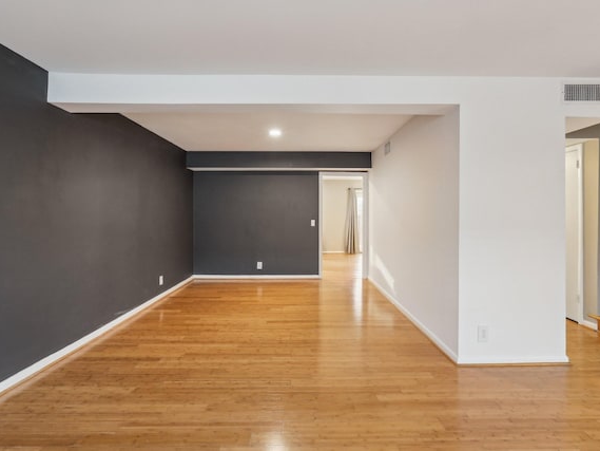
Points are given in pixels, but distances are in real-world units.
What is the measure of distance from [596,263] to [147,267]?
511cm

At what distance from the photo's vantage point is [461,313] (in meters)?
2.71

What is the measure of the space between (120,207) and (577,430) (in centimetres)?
419

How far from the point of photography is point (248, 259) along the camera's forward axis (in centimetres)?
643

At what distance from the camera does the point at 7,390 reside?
2286 mm

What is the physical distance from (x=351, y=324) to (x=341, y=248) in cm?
710

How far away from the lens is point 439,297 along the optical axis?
3.09 meters

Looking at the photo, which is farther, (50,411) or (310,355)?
(310,355)

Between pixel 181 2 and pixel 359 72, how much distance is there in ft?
4.44

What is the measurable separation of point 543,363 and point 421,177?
1.90m

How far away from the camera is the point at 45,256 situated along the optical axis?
8.71ft

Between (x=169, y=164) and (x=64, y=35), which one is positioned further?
(x=169, y=164)

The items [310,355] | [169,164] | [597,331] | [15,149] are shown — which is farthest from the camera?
[169,164]

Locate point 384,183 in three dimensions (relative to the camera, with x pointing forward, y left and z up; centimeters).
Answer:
(511, -126, 63)

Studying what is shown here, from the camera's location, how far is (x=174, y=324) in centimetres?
375

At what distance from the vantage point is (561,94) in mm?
2702

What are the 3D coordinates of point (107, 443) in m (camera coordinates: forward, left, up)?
(1.79, 1.01, -1.13)

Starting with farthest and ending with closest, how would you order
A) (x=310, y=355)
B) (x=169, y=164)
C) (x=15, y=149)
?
(x=169, y=164) > (x=310, y=355) > (x=15, y=149)

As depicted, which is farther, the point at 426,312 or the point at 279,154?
the point at 279,154

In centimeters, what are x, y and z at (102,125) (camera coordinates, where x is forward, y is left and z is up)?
(339, 194, 99)

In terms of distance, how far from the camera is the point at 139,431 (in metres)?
1.89

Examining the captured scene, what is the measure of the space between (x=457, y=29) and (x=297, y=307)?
11.3ft

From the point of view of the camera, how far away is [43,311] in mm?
2630
